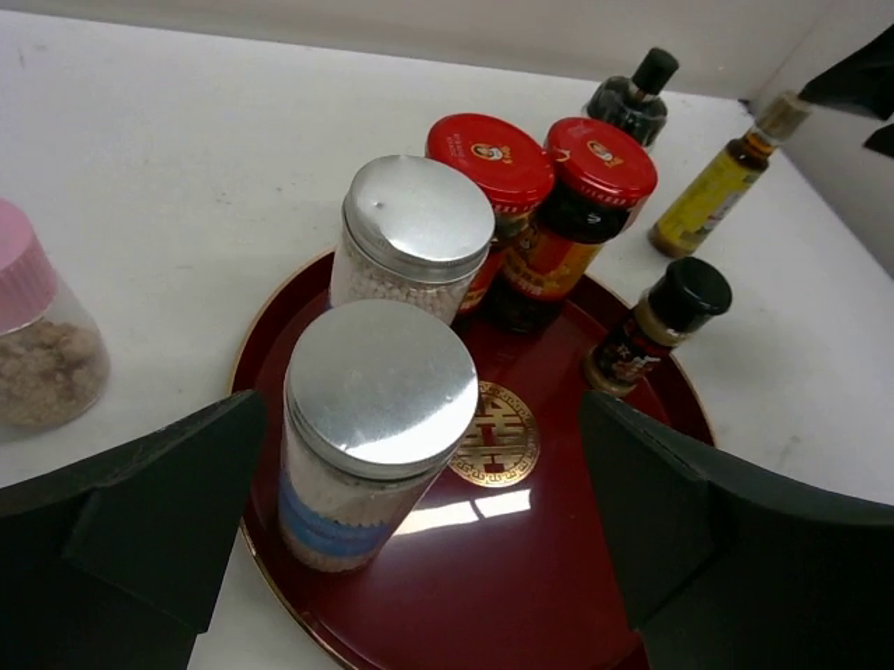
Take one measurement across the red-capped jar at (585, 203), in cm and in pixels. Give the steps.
Actual size ≈ 13.4 cm
Endpoints: (539, 329), (614, 127)
Apparent size = √((614 - 539)² + (329 - 127)²) = 215 px
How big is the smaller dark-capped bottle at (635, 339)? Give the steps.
Actual size ≈ 10.9 cm
Endpoints: (586, 380), (717, 271)
Apparent size = √((717 - 586)² + (380 - 271)²) = 170 px
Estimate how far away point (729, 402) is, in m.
0.413
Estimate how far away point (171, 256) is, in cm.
34.5
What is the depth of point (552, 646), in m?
0.277
